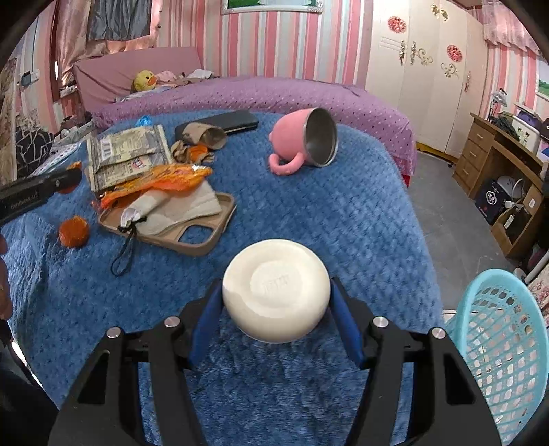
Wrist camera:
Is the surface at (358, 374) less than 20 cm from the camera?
yep
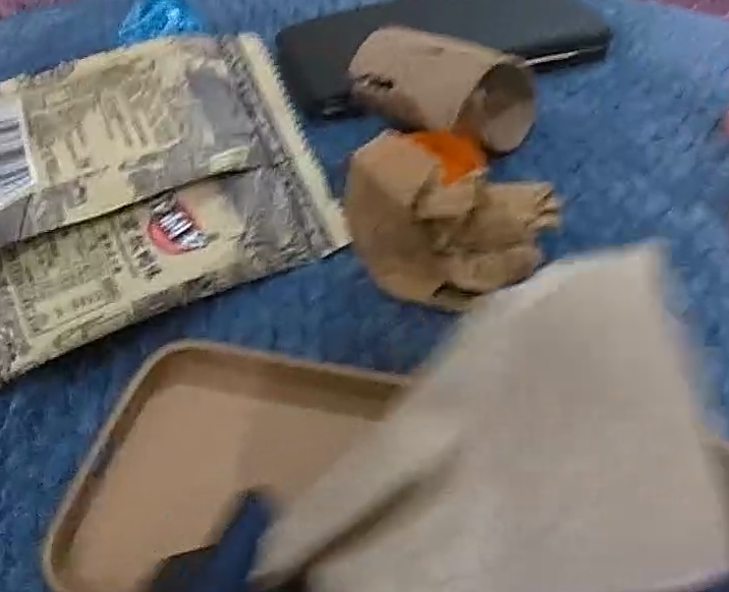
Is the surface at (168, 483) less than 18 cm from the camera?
yep
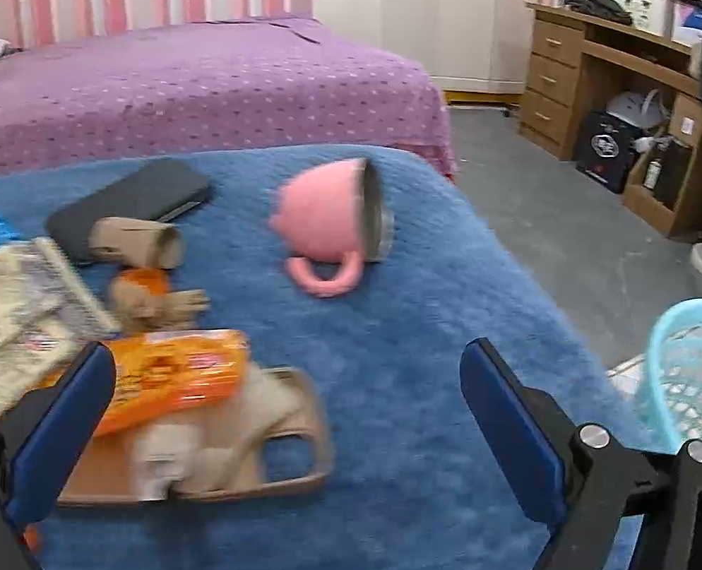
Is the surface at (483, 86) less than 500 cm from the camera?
yep
